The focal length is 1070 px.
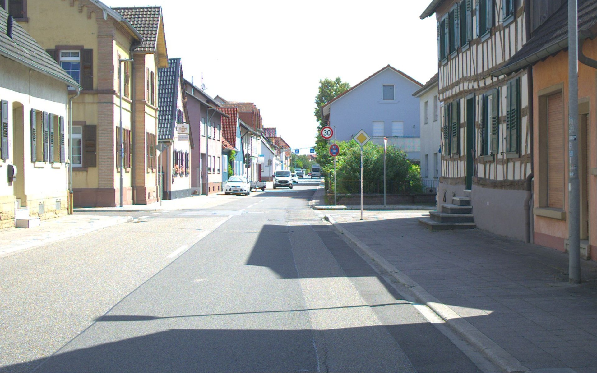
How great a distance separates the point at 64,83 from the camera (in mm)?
34161

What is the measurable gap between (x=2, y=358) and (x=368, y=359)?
3.00 meters

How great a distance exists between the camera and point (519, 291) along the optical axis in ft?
43.1

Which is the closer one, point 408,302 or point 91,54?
point 408,302

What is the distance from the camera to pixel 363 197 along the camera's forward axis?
161 ft

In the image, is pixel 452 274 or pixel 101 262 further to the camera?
pixel 101 262

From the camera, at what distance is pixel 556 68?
61.4 feet

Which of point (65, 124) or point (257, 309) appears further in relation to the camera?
point (65, 124)

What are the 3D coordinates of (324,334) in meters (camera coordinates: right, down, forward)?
(0.26, 1.42, 10.05)

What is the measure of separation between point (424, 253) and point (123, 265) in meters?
5.60

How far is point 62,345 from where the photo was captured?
9242 mm

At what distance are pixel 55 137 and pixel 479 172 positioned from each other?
1308cm

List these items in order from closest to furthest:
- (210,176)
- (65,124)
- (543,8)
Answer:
1. (543,8)
2. (65,124)
3. (210,176)

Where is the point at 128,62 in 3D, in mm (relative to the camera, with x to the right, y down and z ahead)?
(-7548, -5383, 47887)

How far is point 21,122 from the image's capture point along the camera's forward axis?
93.7 ft

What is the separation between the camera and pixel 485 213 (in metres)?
25.7

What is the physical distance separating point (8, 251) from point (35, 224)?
8.01 metres

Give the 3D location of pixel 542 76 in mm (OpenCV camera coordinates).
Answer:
(4586, -1970, 19856)

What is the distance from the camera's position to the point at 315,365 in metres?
8.46

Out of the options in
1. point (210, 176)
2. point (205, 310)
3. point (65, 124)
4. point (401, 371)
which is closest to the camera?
point (401, 371)

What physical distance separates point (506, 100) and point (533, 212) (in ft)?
13.3

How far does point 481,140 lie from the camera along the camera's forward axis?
27847mm

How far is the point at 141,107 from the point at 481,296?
41.4 m
